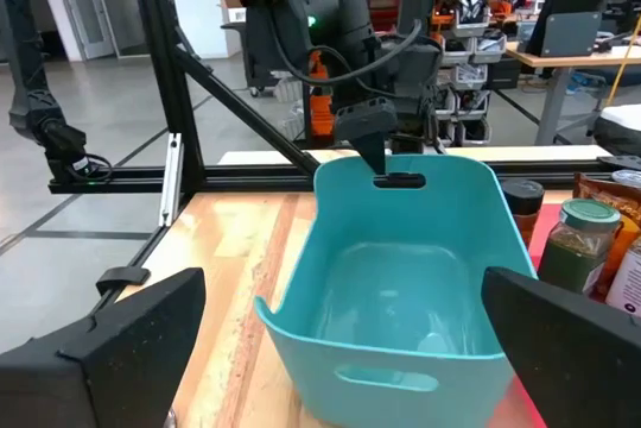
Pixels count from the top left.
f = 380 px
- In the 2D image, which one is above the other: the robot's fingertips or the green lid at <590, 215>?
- The green lid at <590, 215>
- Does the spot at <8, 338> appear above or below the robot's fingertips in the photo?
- Below
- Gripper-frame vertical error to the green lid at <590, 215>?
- Down: 2.5in
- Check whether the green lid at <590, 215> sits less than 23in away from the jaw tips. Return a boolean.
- True
